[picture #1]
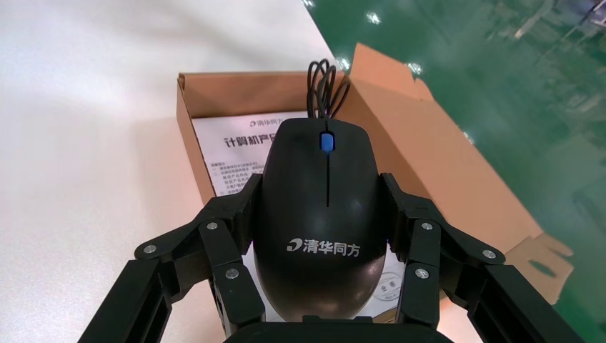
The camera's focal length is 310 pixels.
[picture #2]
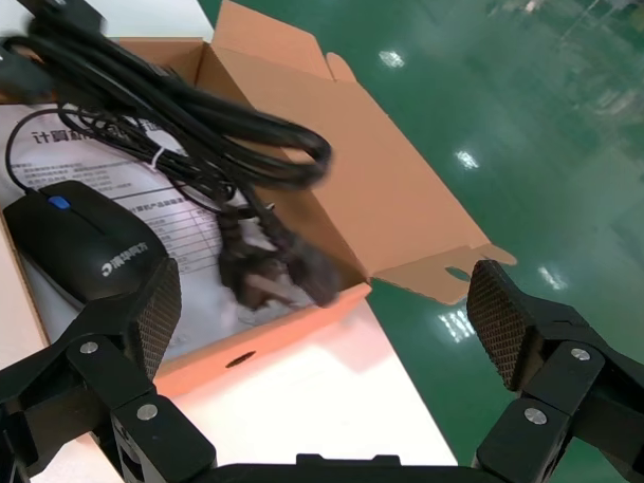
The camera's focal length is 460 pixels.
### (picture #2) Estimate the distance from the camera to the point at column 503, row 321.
12.9 centimeters.

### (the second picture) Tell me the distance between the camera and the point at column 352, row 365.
32.1 centimeters.

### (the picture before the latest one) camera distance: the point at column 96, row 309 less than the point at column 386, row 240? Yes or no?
No.

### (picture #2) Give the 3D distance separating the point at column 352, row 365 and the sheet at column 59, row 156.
24.3 centimeters.

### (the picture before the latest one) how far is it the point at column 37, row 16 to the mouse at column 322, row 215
36.4 centimeters.

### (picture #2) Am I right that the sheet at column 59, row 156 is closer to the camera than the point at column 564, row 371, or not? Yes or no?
No.

